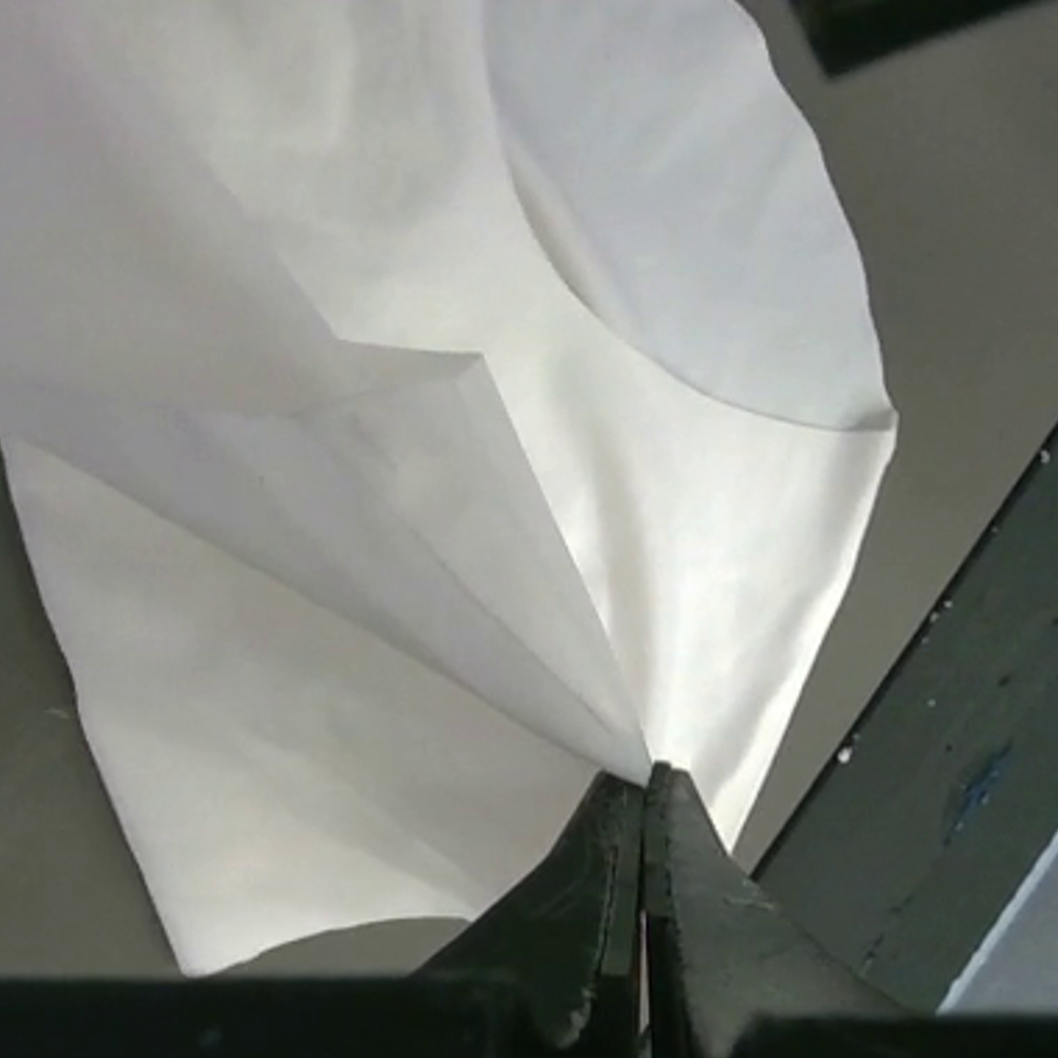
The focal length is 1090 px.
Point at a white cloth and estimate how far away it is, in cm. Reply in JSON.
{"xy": [391, 552], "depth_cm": 14.3}
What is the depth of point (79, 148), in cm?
14.7
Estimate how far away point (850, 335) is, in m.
0.255
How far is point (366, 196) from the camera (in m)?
0.186
